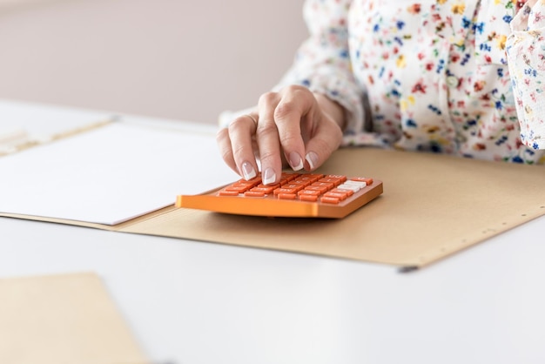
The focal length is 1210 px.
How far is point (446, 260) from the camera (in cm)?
75.0
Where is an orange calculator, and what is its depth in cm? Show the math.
Location: (289, 197)
Endpoints: (176, 202), (381, 192)
Span in pixels = sqrt((381 - 176)^2 + (202 - 192)^2) = 205 px
True span: about 14.0 cm
Distance from the camera = focal length * true span / span in pixels = 1210 * 14.0 / 205 = 82.6 cm
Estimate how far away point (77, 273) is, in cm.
74.8
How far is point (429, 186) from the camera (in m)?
0.889
